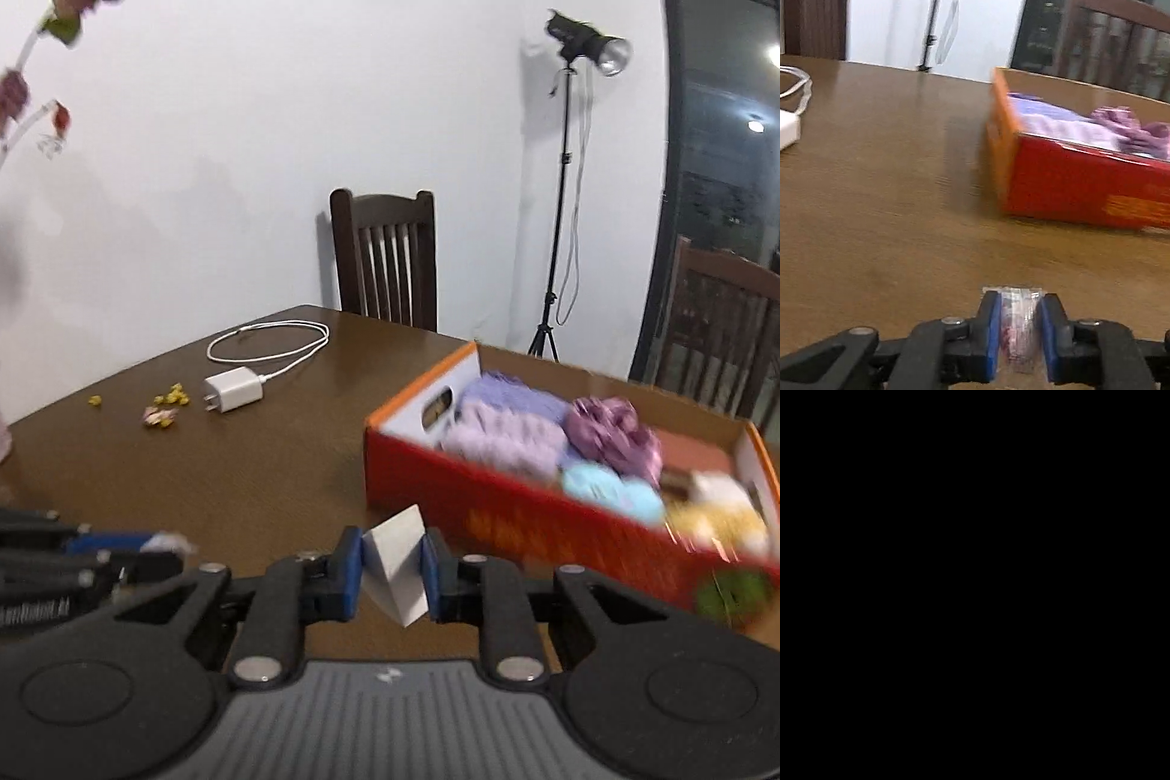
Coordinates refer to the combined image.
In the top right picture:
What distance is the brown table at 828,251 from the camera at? It's about 0.27 m away.
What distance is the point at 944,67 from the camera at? It's about 1.93 m away.
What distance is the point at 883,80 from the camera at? It's about 0.61 m away.
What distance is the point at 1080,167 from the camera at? It's about 0.32 m away.
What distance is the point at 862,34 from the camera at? It's about 1.46 m away.
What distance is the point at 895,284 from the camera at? It's about 0.25 m away.
